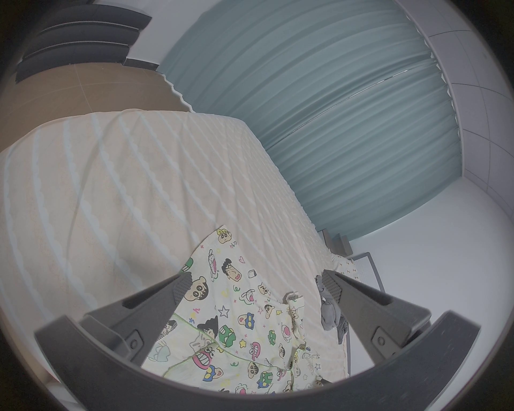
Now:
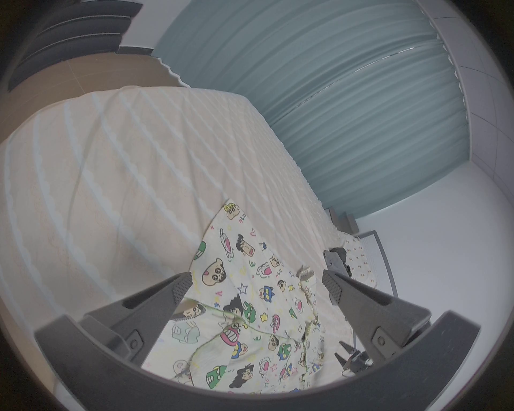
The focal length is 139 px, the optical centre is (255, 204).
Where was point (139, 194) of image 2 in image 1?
[134, 228]
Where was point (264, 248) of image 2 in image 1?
[253, 276]
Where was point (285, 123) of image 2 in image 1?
[281, 147]
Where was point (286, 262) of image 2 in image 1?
[275, 291]
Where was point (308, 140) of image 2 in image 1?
[303, 164]
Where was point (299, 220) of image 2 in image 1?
[291, 247]
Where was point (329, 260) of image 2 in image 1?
[321, 285]
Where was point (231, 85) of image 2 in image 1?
[231, 107]
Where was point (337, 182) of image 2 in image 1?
[331, 205]
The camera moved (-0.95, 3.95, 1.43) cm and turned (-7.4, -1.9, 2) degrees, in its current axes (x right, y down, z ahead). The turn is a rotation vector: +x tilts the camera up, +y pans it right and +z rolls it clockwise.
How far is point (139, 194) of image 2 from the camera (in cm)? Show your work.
Same point in image 1: (134, 228)
Lens distortion: too large to triangulate
Depth by eye ≈ 18.7 cm
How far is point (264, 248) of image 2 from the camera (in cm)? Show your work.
Same point in image 1: (253, 276)
Lens distortion: too large to triangulate
Depth by eye ≈ 37.6 cm
